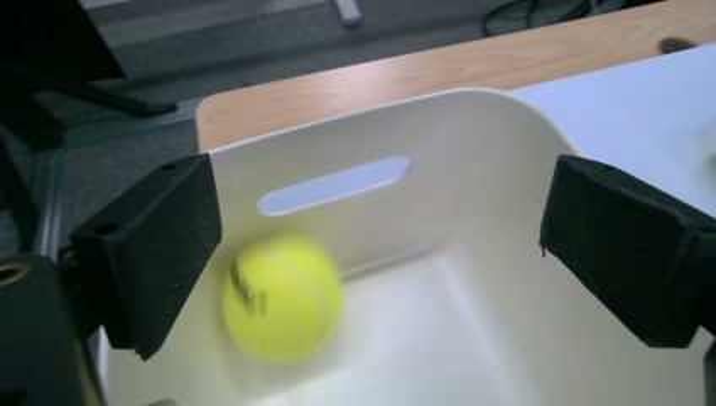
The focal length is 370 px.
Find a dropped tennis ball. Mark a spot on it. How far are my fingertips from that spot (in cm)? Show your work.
Where the fingertips would meet: at (373, 186), depth ≈ 10.8 cm
Dropped tennis ball: at (282, 296), depth ≈ 20.7 cm
Forward = object depth - fingertip depth = 20.7 - 10.8 = 9.9 cm
Right of the fingertips ≈ -4.7 cm
Down from the fingertips ≈ 5.8 cm
Total distance = √(forward² + right² + down²) = √(9.9² + (-4.7)² + 5.8²) = 12.4 cm
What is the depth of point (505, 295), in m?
0.232
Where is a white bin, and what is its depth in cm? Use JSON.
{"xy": [473, 144], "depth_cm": 18.6}
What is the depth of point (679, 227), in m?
0.062
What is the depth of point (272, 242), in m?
0.210
